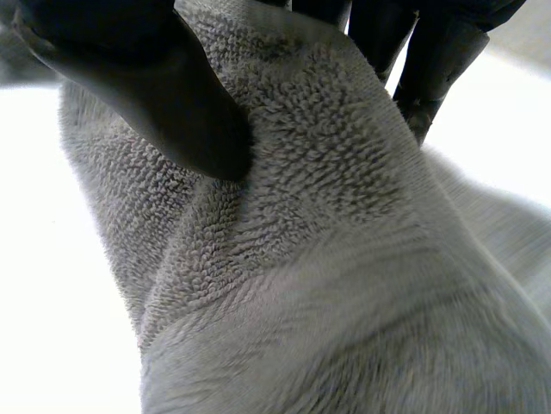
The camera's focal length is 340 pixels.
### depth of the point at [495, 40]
22.8 inches.

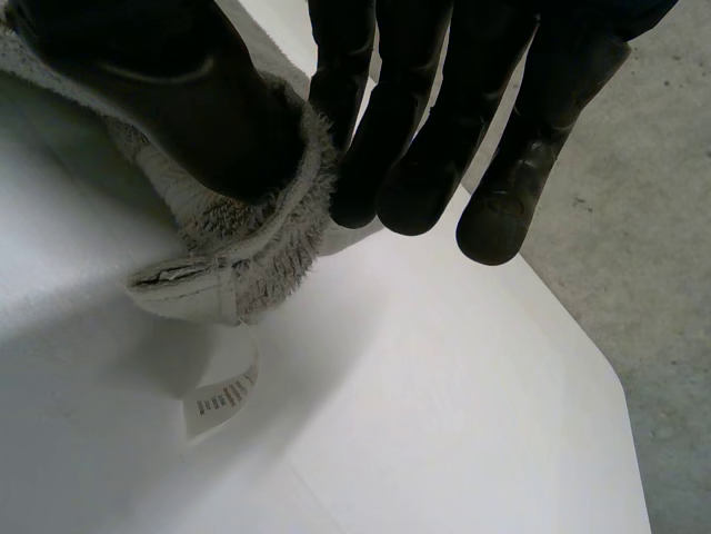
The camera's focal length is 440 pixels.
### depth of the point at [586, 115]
22.2 inches.

